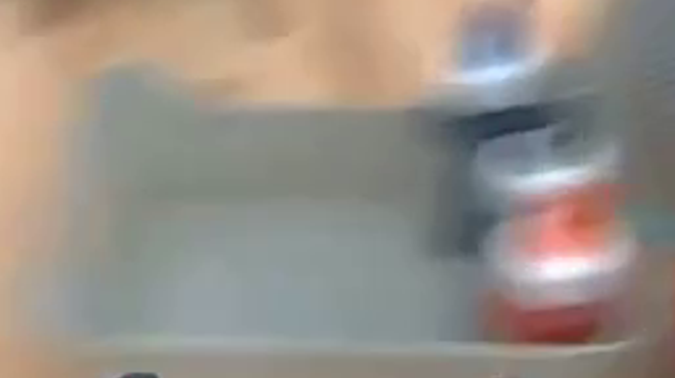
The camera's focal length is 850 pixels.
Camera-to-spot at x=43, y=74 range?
Depth: 18.3 in.
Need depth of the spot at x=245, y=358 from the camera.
10.0 in.
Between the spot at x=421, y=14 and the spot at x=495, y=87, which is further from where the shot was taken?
Looks like the spot at x=421, y=14.
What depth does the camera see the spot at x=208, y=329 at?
That's 13.7 in.
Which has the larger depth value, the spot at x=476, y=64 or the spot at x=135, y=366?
The spot at x=476, y=64 is farther.
